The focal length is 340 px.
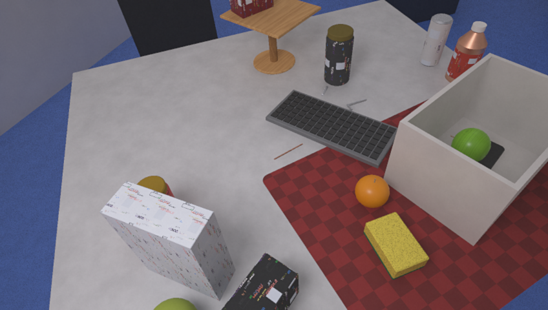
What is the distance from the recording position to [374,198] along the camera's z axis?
0.632 metres

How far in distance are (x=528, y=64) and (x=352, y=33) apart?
2.172 metres

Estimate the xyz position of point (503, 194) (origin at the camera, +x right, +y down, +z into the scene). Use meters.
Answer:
(0.340, 0.058, 0.501)

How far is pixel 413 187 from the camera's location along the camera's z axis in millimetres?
651

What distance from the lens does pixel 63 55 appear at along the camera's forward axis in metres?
2.438

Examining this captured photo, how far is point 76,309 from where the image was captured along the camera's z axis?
22.87 inches

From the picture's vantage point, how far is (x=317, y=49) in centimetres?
106.6

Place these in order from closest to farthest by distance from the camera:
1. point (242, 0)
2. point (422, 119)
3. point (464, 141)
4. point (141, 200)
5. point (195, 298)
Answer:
point (141, 200) → point (195, 298) → point (422, 119) → point (464, 141) → point (242, 0)

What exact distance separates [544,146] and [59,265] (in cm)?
99.7

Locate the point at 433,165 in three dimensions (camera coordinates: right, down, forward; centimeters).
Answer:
(27.4, 1.7, 57.8)

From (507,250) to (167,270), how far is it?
590 millimetres

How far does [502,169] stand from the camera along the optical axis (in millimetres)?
709

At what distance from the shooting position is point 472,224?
58.0 centimetres

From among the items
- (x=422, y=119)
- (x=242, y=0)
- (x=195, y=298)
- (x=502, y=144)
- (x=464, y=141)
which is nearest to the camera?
(x=195, y=298)

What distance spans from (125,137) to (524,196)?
90.0 centimetres

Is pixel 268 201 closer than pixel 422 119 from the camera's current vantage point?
No

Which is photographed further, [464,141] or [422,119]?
[464,141]

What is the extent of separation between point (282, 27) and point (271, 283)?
62.0 cm

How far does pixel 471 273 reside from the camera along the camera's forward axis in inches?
22.62

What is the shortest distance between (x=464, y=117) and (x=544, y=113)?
0.164 metres

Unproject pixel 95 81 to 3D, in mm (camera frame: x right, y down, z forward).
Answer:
(-545, -224, 1031)

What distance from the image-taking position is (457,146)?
68.7 cm
